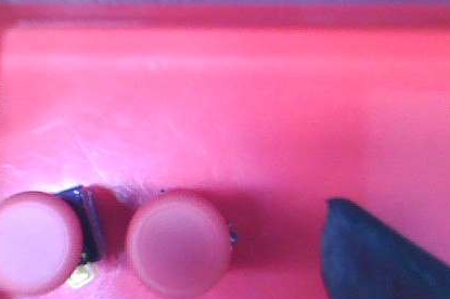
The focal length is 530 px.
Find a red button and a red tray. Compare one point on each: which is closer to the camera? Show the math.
Red button: pixel (31, 237), depth: about 19.5 cm
Red tray: pixel (265, 103), depth: about 27.1 cm
Compare the depths: 19.5 < 27.1
Closer: red button
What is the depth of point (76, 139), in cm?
27.6
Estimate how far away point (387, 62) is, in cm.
27.0
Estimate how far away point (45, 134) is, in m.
0.28
